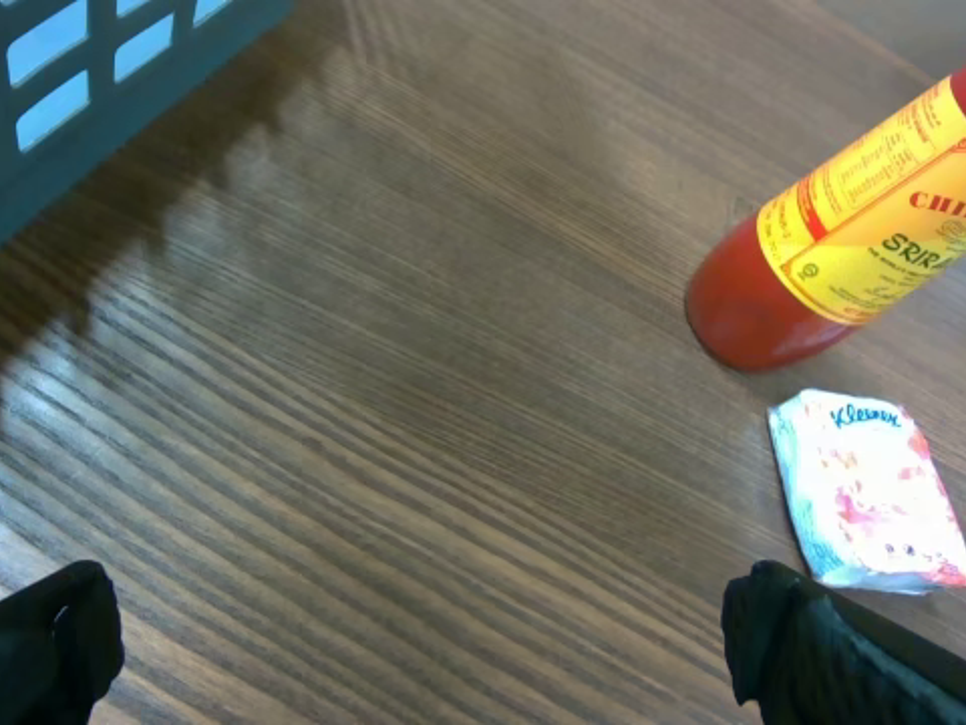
Between the red-and-white soft packet and the bottle, the one more in the foreground is the bottle.
The true width of the red-and-white soft packet is 5.8 cm.
